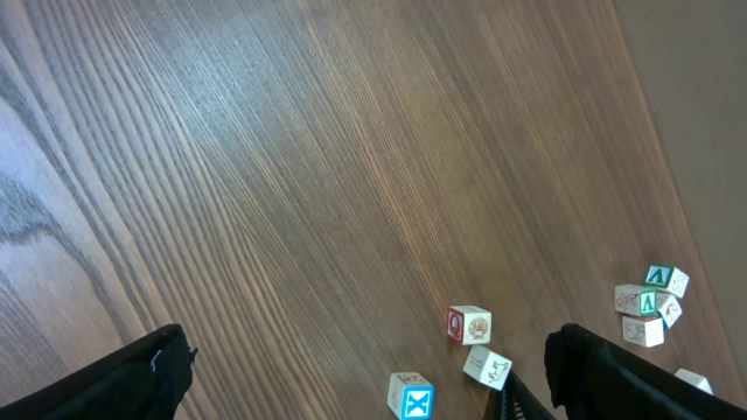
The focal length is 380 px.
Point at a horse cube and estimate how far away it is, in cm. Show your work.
Pixel: (486, 365)
Endpoints: (468, 357), (507, 377)
Size in pixels = sqrt((507 - 468)^2 + (377 - 357)^2) = 44 px
True size ≈ 4.0 cm
Distance = focal length * true size / size in pixels = 380 * 4.0 / 44 = 34.5 cm
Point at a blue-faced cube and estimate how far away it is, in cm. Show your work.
Pixel: (411, 396)
Endpoints: (388, 396), (433, 396)
Size in pixels = 433 - 388 = 45 px
True size ≈ 4.1 cm
Distance = focal length * true size / size in pixels = 380 * 4.1 / 45 = 34.6 cm
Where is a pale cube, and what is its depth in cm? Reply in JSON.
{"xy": [642, 328], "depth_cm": 43.8}
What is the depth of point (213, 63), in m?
0.304
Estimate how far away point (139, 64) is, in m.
0.286
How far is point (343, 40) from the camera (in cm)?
34.2
